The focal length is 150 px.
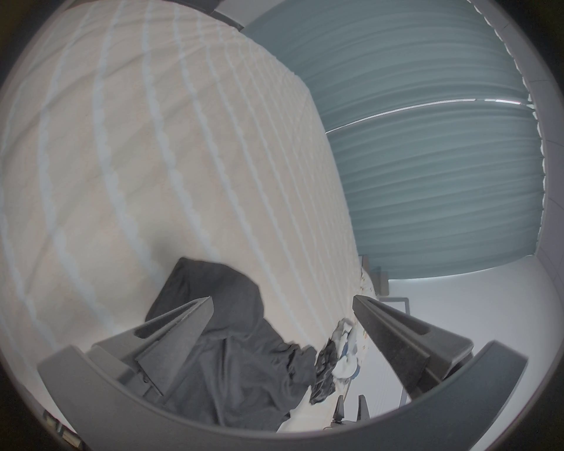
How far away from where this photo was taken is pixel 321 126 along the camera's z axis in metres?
0.870

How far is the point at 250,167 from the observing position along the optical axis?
0.928 feet

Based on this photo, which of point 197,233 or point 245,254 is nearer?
point 197,233

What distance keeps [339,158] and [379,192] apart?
18.50 inches

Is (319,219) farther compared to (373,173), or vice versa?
(373,173)

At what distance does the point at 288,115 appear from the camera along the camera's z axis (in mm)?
468

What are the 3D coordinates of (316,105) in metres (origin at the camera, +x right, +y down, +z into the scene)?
(0.312, -1.063, 1.112)

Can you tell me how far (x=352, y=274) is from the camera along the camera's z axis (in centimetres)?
93.3

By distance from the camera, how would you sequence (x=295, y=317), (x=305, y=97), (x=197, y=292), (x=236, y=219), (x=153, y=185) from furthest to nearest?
(x=305, y=97), (x=295, y=317), (x=236, y=219), (x=197, y=292), (x=153, y=185)

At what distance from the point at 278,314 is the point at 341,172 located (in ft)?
4.403

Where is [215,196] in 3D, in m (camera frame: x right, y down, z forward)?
(-0.098, -0.043, 0.214)

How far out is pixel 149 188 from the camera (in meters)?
0.138

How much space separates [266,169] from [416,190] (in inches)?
55.19

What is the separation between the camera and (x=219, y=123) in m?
0.227

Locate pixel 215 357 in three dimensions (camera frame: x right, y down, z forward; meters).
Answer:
(-0.094, 0.188, 0.164)

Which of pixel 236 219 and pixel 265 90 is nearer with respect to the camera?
pixel 236 219

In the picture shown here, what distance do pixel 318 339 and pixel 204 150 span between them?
59.8 cm

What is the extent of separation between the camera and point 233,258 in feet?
0.742

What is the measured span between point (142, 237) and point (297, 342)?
40.0 cm

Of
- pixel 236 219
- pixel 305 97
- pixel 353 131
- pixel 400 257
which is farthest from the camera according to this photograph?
pixel 400 257

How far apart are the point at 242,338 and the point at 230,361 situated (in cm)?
4.3

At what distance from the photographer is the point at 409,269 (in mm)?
1355

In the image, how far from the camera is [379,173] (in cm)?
114.5
